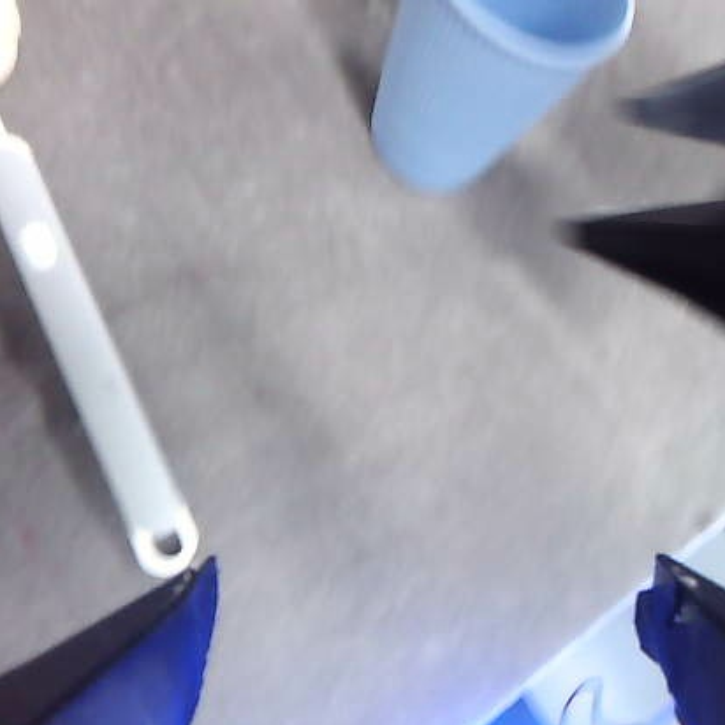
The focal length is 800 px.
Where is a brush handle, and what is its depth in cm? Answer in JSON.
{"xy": [148, 500], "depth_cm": 28.8}
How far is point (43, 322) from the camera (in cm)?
28.8
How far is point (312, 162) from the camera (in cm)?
35.6
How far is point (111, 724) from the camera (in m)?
0.079
